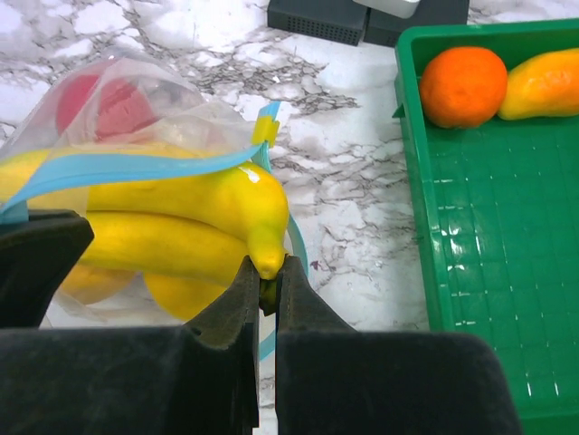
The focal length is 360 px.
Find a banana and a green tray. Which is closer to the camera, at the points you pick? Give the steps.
Banana: at (146, 242), depth: about 17.8 cm
Green tray: at (495, 186), depth: about 35.5 cm
Comparison: 17.8 < 35.5
Answer: banana
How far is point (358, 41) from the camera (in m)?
0.371
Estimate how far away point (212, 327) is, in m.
0.078
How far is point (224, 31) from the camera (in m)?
0.379
